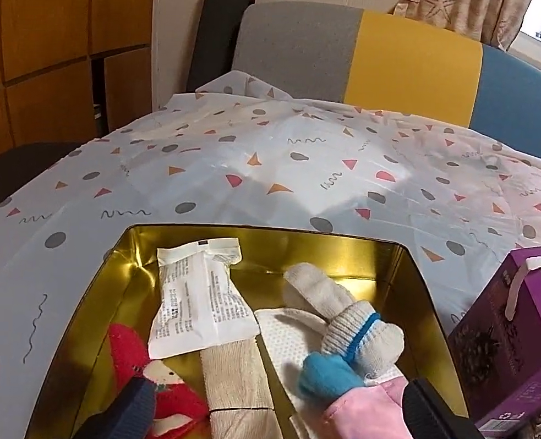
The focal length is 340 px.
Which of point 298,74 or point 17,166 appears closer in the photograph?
point 17,166

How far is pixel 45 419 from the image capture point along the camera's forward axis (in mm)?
152

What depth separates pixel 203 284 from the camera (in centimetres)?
26.8

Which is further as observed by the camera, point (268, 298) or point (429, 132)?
point (429, 132)

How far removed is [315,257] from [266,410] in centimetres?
17.2

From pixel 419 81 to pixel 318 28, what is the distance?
0.343 m

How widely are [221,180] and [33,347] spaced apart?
0.347 meters

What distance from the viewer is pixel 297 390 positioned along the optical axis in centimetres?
22.0

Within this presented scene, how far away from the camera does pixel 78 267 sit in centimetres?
33.8

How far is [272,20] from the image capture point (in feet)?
3.212

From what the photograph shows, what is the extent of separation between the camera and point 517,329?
7.19 inches

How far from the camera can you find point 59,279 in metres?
0.320

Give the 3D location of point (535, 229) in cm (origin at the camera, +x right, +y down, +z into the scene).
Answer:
(51.7, -1.0, 51.5)

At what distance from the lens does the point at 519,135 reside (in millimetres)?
820

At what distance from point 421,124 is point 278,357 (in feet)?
2.837

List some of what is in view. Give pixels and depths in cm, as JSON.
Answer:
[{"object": "purple box", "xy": [529, 335], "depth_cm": 16.8}, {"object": "gold tin", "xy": [259, 236], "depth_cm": 32.9}, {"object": "white sachet", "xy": [198, 302], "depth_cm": 25.4}, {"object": "white cloth", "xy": [287, 346], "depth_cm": 25.8}, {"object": "plush rabbit", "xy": [358, 385], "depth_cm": 19.6}, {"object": "beige roll", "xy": [242, 412], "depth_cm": 19.2}]

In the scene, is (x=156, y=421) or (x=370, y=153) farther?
(x=370, y=153)

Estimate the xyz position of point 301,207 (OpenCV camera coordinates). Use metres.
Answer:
(0.040, -0.016, 0.444)
